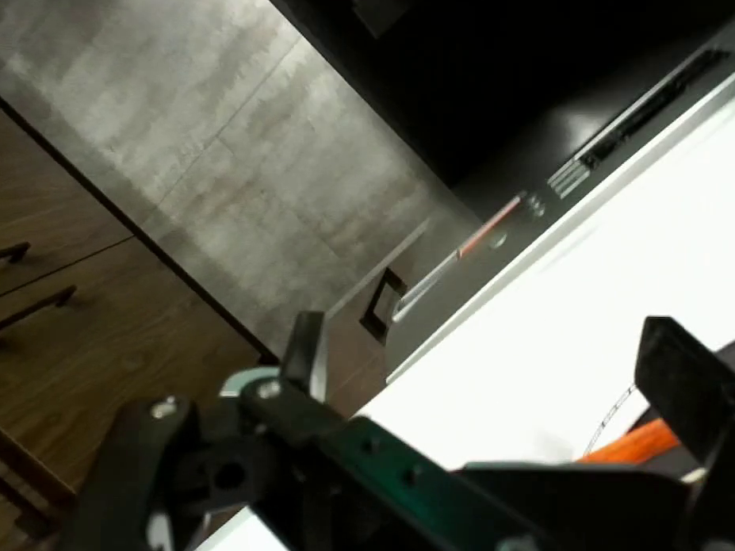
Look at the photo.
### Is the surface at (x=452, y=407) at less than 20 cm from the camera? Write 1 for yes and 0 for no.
0

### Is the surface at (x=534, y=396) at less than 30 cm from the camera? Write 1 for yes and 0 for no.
0

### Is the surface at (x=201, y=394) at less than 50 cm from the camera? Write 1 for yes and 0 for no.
0

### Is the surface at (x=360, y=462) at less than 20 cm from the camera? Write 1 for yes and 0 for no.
1

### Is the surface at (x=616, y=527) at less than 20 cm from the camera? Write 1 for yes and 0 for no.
1

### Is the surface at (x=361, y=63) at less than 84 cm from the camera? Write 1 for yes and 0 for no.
0

